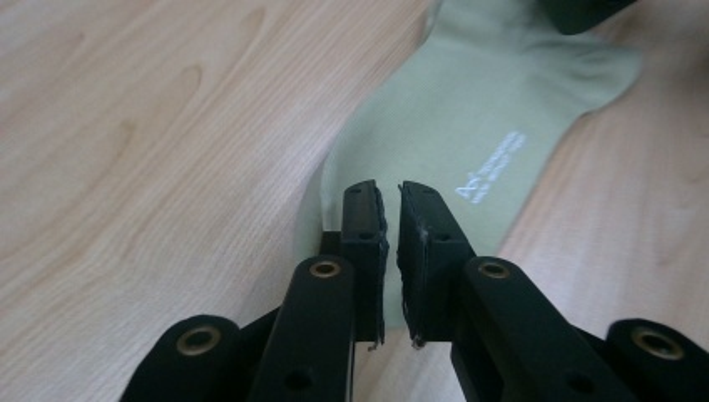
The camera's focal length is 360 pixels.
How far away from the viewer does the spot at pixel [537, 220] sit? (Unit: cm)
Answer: approximately 15.2 centimeters
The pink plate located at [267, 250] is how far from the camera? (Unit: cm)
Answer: I can't find the pink plate in this picture.
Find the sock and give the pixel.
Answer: [485, 108]
